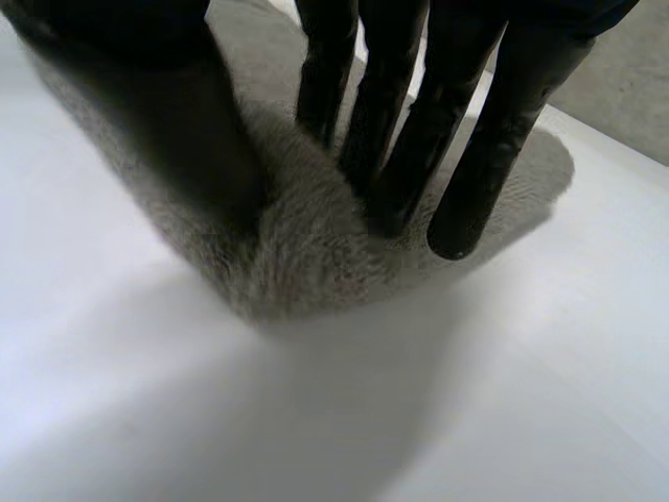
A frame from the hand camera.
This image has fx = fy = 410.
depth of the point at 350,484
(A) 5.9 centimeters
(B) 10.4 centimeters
B
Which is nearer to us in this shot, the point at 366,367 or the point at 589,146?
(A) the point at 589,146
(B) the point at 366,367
B
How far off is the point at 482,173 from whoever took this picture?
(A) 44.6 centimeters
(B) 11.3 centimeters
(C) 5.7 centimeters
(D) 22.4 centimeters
B
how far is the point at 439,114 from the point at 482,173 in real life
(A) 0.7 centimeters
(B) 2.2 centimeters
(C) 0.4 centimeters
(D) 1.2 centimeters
B
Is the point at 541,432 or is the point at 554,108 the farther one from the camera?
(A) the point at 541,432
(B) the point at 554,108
B
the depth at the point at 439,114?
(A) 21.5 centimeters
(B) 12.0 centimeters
B
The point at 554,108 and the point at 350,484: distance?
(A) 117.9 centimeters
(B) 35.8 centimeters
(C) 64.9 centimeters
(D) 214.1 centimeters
C
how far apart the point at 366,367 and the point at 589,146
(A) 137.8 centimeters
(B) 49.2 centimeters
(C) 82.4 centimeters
B
